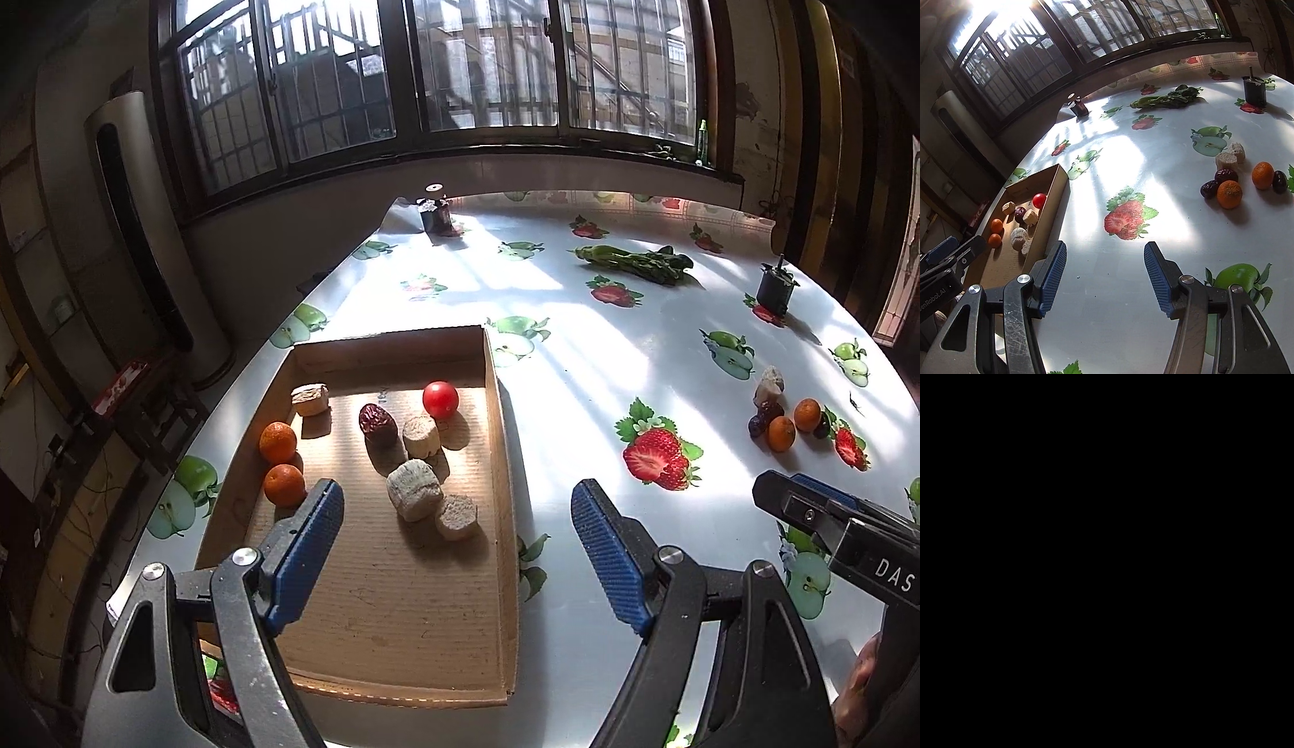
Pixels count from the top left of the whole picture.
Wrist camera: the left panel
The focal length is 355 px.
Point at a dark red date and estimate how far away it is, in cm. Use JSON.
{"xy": [379, 425], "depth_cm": 26.2}
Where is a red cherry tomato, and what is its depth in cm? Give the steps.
Location: (440, 399)
Opposite edges: (440, 380), (440, 420)
Span in pixels = 420 − 380 = 40 px
Actual span ≈ 3.2 cm
Distance = focal length × actual span / span in pixels = 355 × 3.2 / 40 = 28.4 cm
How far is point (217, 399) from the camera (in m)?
1.560
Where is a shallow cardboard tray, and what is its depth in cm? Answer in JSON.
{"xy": [494, 416], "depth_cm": 26.3}
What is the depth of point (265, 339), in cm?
186.4
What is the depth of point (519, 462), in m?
0.259
